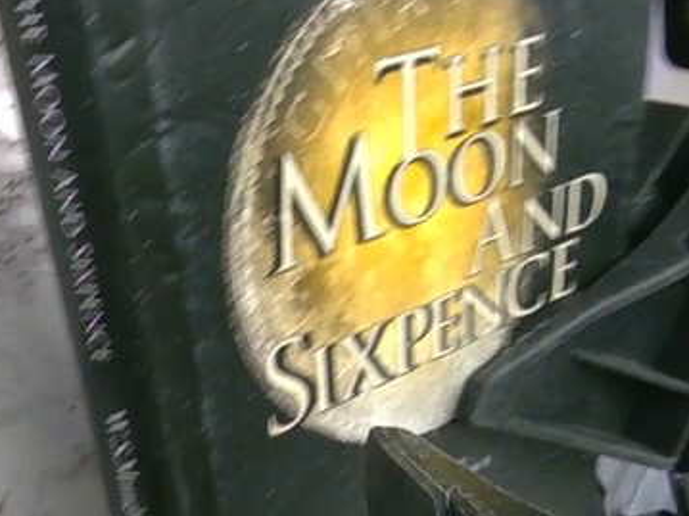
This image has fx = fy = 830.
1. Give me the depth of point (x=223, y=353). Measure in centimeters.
15.4 centimeters
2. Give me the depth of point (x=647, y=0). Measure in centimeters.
21.5 centimeters
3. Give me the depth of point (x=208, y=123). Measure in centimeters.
14.2 centimeters
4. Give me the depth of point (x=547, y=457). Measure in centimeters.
23.8 centimeters
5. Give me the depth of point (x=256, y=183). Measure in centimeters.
15.1 centimeters
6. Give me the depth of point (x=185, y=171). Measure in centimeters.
14.1 centimeters
